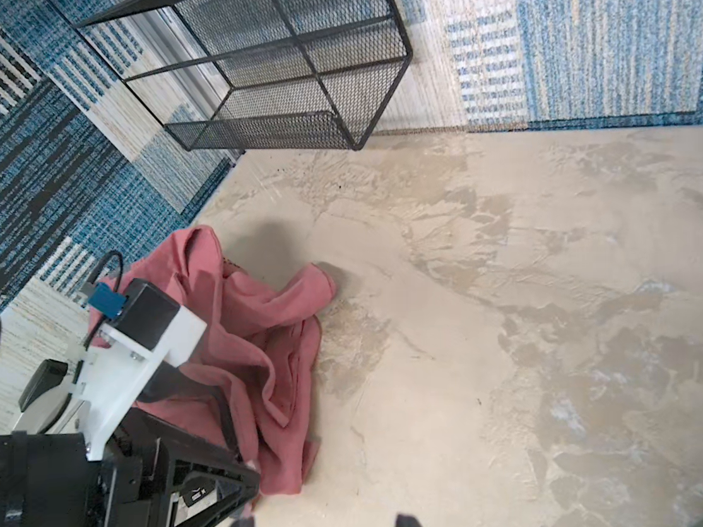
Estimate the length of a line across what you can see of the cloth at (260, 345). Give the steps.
Physical span ~ 13.7 cm
Edge pixels: (205, 384), (334, 294)
Span in pixels = sqrt((334 - 205)**2 + (384 - 294)**2) = 157 px
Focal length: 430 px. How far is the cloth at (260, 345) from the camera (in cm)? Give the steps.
Depth = focal length * physical span / span in pixels = 430 * 13.7 / 157 = 37.5 cm
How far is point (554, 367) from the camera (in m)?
0.29
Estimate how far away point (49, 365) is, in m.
0.53
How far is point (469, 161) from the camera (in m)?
0.43
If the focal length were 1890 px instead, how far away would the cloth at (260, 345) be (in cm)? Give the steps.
Depth = focal length * physical span / span in pixels = 1890 * 13.7 / 157 = 164.9 cm
